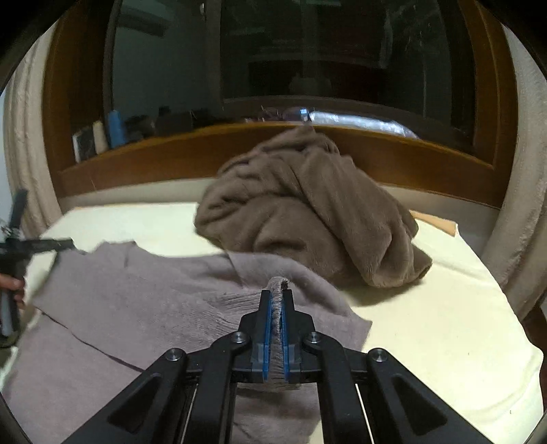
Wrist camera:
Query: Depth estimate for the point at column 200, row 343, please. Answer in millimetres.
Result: about 156 mm
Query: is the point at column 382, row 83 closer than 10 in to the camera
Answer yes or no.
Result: no
